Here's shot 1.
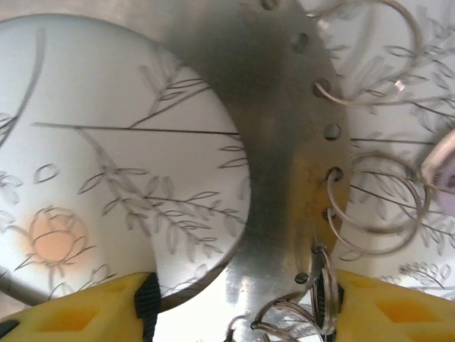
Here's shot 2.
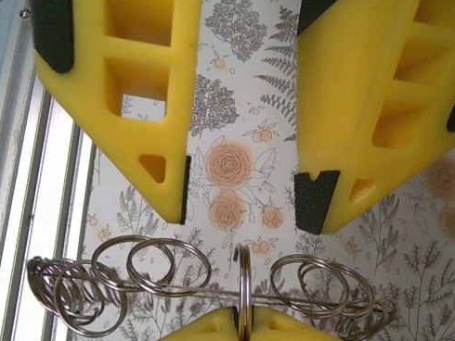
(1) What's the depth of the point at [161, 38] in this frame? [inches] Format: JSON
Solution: {"value_in": 2.9}
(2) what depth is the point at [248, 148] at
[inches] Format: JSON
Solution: {"value_in": 12.5}
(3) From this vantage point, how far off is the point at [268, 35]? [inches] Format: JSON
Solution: {"value_in": 13.8}
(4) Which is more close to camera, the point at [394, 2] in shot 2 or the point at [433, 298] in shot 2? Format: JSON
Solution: {"value": "point at [394, 2] in shot 2"}
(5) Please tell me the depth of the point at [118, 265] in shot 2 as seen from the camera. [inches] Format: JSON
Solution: {"value_in": 11.2}
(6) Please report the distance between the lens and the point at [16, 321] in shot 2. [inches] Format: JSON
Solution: {"value_in": 10.7}
